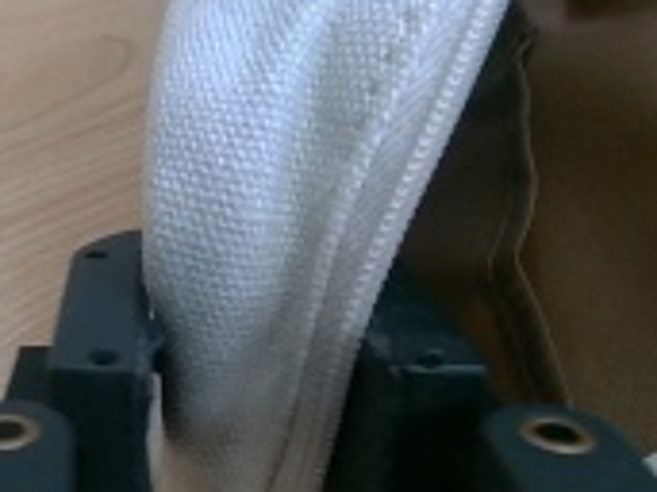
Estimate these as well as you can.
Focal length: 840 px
Along the optical axis, the spot at [13, 217] is offset behind the case located at [332, 121] by 9.0 centimetres.
Between the spot at [543, 478] and the case located at [332, 121], the distance is 3.8 centimetres.
The 3D distance between the spot at [217, 317] and the spot at [420, 320] comes to 2.1 centimetres.
The distance from the camera to the spot at [420, 320] is 8.9 centimetres.
